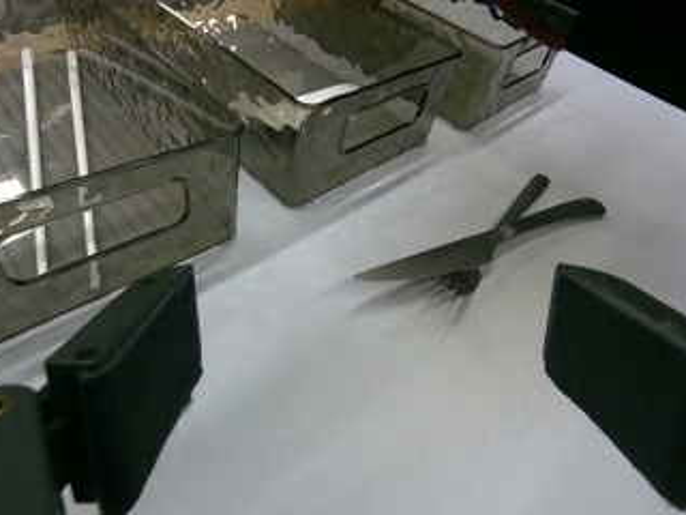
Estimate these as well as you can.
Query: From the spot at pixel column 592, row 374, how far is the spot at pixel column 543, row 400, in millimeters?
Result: 179 mm
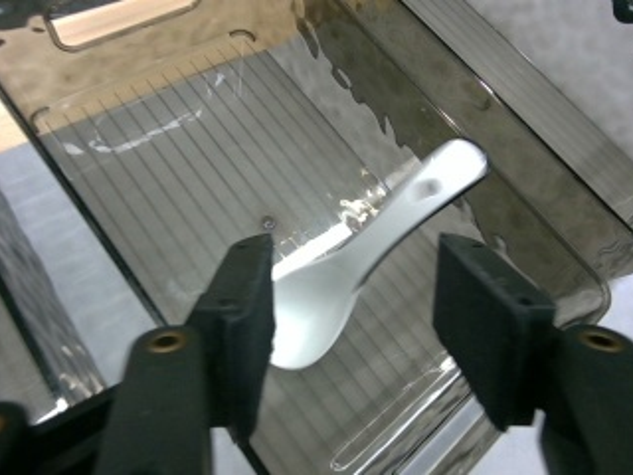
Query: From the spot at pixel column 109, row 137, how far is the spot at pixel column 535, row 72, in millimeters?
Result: 314 mm
